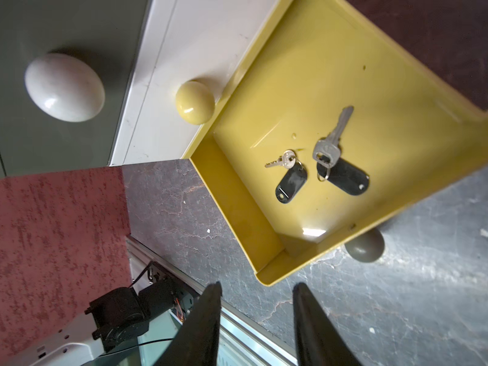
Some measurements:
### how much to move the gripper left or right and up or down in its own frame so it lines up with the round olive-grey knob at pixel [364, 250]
Right by 3.3 inches / down by 1.0 inches

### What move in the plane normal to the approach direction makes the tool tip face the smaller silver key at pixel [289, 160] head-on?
Right by 1.5 inches / up by 0.2 inches

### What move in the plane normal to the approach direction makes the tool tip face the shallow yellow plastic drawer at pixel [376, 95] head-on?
Right by 3.8 inches / up by 2.8 inches

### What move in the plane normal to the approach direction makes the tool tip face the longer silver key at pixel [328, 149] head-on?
Right by 2.8 inches / up by 1.0 inches

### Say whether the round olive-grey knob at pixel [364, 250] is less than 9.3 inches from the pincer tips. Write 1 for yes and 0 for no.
1

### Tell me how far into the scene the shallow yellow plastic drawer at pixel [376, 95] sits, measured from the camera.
Roughly 6.5 inches

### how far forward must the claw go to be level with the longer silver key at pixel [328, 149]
Roughly 4.9 inches

